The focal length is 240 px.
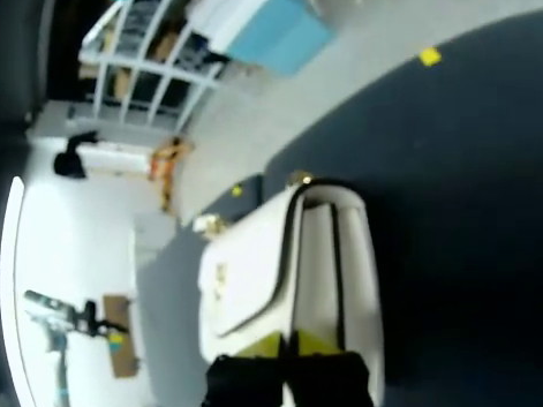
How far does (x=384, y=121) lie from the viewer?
0.167 metres

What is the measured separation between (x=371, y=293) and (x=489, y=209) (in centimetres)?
8.8

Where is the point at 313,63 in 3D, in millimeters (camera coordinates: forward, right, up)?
(1467, 261, 960)

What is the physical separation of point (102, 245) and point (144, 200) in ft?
2.808

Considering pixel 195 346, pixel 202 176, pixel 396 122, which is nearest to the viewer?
pixel 396 122

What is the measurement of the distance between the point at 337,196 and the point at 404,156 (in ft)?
0.197

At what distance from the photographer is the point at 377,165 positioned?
0.168m

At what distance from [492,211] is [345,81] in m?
1.367

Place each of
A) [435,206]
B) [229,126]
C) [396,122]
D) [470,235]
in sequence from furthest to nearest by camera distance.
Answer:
[229,126] > [396,122] > [435,206] > [470,235]

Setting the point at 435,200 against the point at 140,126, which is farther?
the point at 140,126

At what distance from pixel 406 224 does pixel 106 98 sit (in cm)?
411.8

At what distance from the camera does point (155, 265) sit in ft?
2.371

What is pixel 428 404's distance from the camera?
9.4 cm

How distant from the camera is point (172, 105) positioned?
142.10 inches

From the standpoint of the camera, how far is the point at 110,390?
186.0 cm

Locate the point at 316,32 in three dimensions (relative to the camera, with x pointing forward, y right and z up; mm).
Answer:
(1295, 262, 1120)

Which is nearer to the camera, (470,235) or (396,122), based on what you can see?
(470,235)

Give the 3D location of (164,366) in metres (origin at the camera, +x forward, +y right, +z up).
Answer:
(0.618, -0.365, -0.513)

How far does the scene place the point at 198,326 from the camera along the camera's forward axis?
0.384 m

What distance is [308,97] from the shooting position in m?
1.443

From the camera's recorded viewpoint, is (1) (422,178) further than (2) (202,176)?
No

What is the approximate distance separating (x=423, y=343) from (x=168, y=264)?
0.591m

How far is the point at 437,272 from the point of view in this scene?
0.392ft
